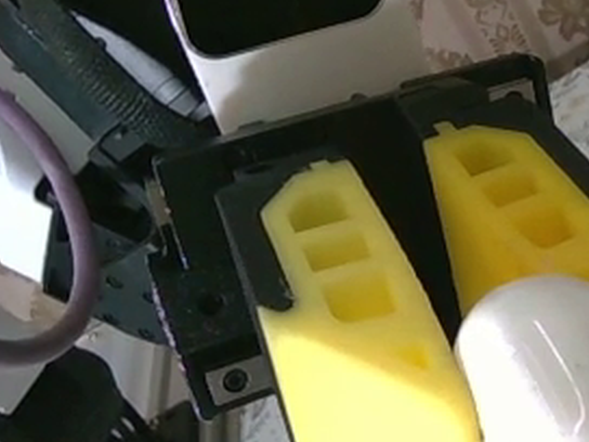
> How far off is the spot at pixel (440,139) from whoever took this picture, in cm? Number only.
16.4
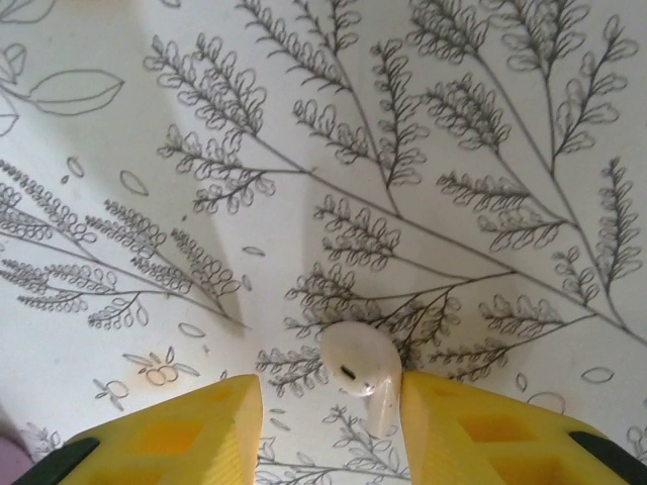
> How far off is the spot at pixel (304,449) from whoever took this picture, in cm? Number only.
10.5
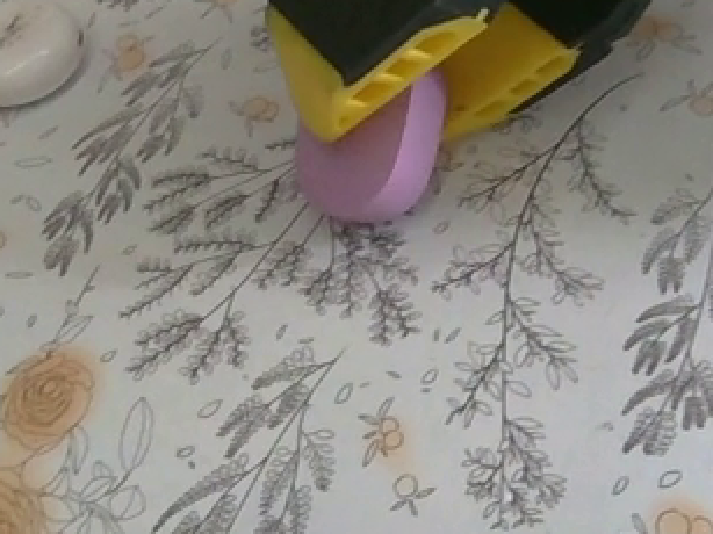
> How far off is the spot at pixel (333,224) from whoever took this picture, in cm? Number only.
28.5
